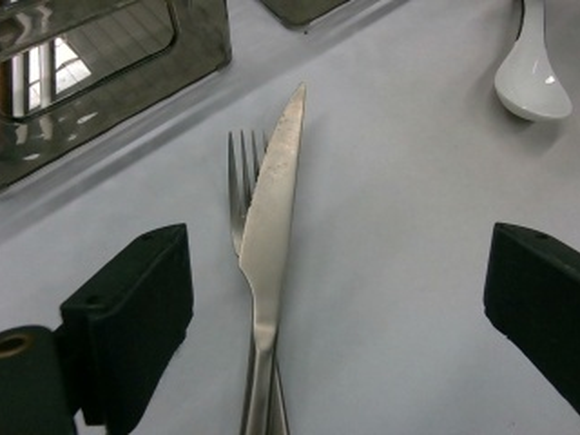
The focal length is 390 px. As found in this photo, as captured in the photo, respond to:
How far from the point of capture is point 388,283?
0.601ft

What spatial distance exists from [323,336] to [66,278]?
11.8 centimetres

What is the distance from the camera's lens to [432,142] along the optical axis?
21.6cm

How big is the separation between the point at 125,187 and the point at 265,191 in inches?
2.92

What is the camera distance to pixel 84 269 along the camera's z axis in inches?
7.16

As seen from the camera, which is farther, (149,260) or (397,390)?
(397,390)

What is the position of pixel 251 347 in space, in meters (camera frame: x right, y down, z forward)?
(-0.016, 0.052, 0.160)

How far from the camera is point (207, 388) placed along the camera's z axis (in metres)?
0.163

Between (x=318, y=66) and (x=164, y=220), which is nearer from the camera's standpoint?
(x=164, y=220)

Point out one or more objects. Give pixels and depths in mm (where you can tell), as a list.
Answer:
- white spoon (533,82): 219 mm
- knife (274,225): 173 mm
- fork (238,216)

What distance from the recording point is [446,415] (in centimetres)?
16.1

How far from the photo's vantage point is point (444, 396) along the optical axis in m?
0.164

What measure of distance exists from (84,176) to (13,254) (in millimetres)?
47

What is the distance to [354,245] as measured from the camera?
0.625 feet

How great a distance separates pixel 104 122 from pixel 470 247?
0.637 feet

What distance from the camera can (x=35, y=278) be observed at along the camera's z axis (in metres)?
0.180

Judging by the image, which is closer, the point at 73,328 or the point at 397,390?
the point at 73,328

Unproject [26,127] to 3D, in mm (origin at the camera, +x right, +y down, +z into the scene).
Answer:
(-114, -39, 175)
